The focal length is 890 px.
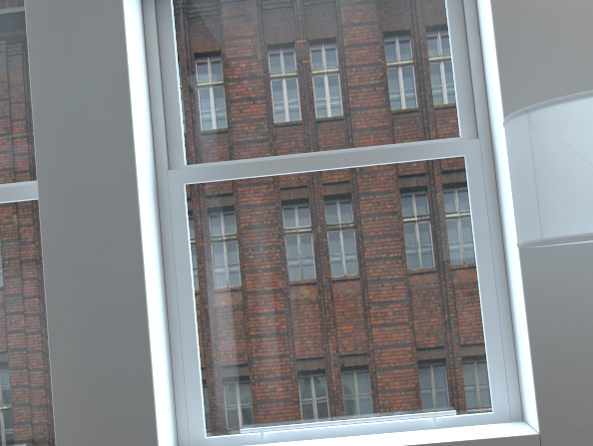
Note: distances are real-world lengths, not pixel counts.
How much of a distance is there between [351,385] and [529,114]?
1713 mm

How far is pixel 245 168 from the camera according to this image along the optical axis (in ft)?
12.3

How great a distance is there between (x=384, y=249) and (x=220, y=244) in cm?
70

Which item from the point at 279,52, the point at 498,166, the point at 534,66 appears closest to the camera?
the point at 534,66

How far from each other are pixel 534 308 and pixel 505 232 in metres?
0.39

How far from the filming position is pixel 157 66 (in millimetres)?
3819

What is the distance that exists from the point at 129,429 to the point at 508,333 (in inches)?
61.7

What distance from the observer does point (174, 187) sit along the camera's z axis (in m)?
3.78

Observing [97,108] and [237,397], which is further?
[237,397]

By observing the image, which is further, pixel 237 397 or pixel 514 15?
pixel 237 397

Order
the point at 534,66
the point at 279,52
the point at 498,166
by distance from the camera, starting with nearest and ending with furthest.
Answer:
1. the point at 534,66
2. the point at 498,166
3. the point at 279,52

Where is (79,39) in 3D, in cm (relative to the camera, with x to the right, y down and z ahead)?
(-86, -73, 351)

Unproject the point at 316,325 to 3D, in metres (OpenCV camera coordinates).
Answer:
(0.09, 0.43, 3.71)

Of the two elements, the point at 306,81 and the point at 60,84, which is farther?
the point at 306,81

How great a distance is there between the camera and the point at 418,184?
371 cm

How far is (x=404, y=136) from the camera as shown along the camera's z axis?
377 centimetres

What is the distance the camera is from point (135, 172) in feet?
11.4

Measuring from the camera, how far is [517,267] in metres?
3.39

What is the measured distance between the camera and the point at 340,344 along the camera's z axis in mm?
3699

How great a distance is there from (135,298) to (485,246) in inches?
56.8

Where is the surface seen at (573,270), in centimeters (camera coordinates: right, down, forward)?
(104, 18, 332)

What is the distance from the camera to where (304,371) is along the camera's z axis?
3.70 meters

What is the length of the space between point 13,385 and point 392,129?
6.38ft
